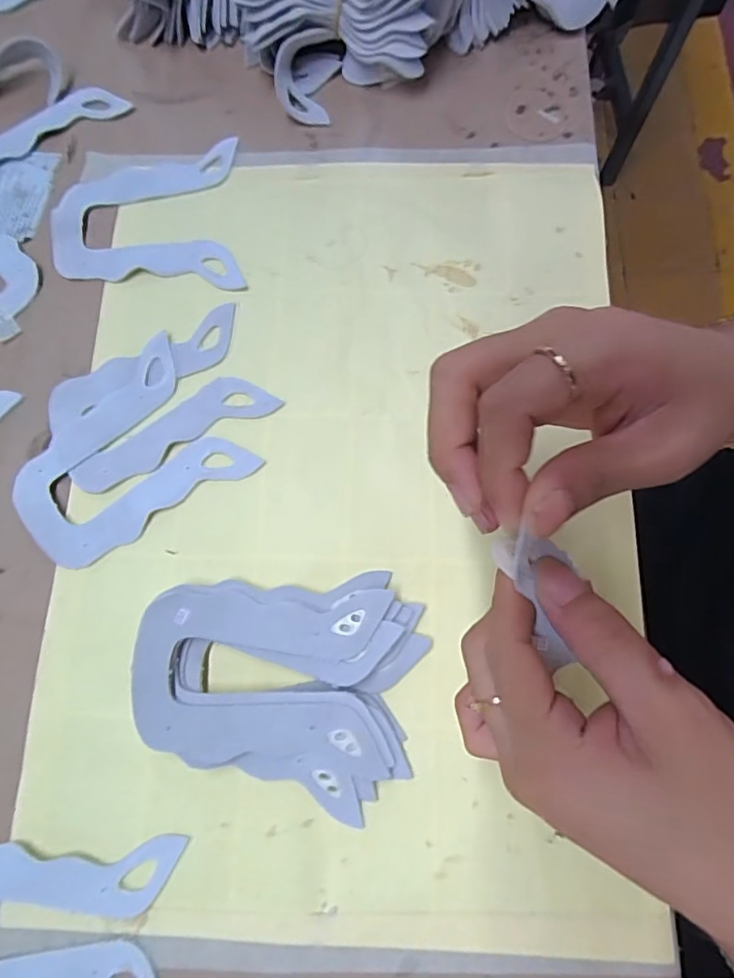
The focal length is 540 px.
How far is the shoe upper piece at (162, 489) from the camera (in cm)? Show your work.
Opposite edges: (34, 540), (278, 400)
Physical span ≈ 16.2 cm
Span in pixels = √((278 − 34)² + (540 − 400)²) = 281 px
Depth = focal length × physical span / span in pixels = 540 × 16.2 / 281 = 31.1 cm
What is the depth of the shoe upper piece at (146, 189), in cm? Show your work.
Opposite edges: (53, 261), (235, 261)
Physical span ≈ 11.8 cm
Span in pixels = 235 − 53 = 182 px
Depth = focal length × physical span / span in pixels = 540 × 11.8 / 182 = 35.0 cm
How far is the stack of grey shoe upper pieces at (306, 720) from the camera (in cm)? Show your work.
Opposite edges: (134, 647), (431, 647)
Physical span ≈ 14.9 cm
Span in pixels = 431 − 134 = 297 px
Depth = focal length × physical span / span in pixels = 540 × 14.9 / 297 = 27.1 cm
